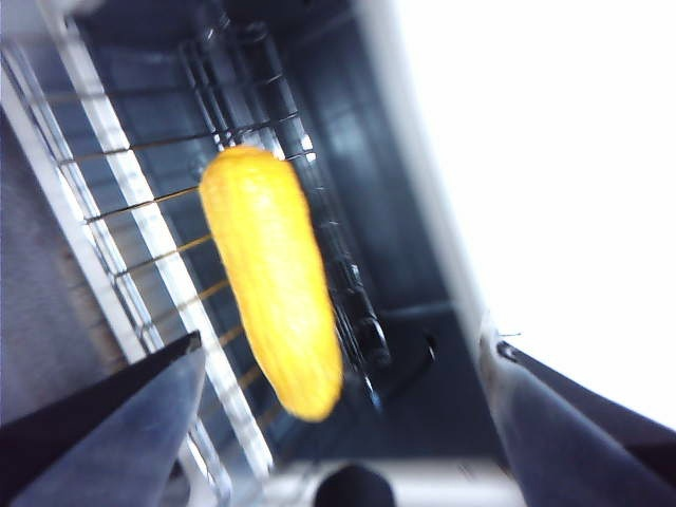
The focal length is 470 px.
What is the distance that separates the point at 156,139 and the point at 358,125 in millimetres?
147

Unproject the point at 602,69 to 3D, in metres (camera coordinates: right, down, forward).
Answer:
(0.091, -0.065, 0.171)

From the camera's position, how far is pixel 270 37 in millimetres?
333

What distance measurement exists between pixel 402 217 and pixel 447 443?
0.974 ft

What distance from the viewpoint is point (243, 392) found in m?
0.09

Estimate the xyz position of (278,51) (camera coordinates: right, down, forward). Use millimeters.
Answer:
(-50, -146, 348)

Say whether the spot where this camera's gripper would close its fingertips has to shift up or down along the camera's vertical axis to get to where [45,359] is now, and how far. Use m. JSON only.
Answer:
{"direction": "down", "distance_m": 0.027}

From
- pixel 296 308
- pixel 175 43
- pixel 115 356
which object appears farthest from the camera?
pixel 175 43

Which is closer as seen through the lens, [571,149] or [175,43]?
[571,149]

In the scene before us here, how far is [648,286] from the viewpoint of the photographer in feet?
0.64

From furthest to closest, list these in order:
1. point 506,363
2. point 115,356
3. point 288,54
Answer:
point 288,54
point 115,356
point 506,363

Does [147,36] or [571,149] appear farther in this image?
[147,36]

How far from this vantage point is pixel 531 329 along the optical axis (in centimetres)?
20.4

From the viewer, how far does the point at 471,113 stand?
7.19 inches

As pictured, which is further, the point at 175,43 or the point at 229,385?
the point at 175,43

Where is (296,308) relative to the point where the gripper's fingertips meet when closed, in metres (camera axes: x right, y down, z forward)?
(-0.023, 0.001, 0.089)

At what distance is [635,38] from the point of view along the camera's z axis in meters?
0.16

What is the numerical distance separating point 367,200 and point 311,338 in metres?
0.17

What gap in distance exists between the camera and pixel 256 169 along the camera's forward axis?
0.21m

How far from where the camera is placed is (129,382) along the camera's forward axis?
76 mm

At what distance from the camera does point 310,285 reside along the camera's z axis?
8.88 inches

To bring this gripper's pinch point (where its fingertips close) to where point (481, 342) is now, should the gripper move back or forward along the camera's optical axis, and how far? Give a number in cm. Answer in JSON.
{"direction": "back", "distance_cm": 3.4}

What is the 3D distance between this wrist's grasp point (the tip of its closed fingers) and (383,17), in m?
0.10

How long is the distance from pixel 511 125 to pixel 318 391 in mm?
148

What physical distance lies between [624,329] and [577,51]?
0.377ft

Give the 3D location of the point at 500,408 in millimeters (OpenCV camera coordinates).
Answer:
(29, 29, 90)

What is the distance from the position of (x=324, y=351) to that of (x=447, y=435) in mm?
150
